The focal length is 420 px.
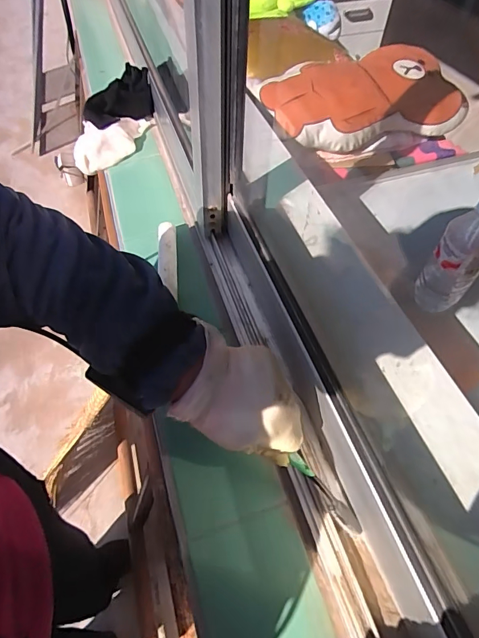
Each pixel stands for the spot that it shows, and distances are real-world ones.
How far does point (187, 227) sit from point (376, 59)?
0.66 m

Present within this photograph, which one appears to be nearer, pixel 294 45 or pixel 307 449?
pixel 307 449

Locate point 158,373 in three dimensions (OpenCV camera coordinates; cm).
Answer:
(-6.5, 4.1, 33.2)

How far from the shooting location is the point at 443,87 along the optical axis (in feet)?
3.04

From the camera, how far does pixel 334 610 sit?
1.196ft

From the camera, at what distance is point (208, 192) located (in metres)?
0.52

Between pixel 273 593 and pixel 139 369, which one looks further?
pixel 273 593

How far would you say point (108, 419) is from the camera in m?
1.32

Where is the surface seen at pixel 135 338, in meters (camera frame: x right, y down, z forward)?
(-0.081, 0.015, 0.323)

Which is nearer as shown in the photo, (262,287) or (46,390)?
(262,287)

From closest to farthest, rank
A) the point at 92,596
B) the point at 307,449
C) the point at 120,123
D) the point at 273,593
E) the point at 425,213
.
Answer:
the point at 273,593, the point at 307,449, the point at 120,123, the point at 425,213, the point at 92,596

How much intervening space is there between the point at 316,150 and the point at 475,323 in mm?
472

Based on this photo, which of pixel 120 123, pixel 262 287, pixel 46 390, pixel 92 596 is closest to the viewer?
pixel 262 287

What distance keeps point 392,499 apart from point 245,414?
0.12 metres

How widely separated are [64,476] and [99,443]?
0.425 feet

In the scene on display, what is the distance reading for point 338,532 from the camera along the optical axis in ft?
1.25

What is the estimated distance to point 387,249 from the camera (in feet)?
2.67

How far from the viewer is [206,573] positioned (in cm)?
38.0

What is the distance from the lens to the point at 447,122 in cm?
92.3

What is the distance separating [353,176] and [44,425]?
3.711ft

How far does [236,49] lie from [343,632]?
0.52 meters

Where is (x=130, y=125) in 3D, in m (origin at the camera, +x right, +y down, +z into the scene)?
(-0.203, -0.361, 0.733)

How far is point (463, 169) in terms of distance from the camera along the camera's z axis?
934mm
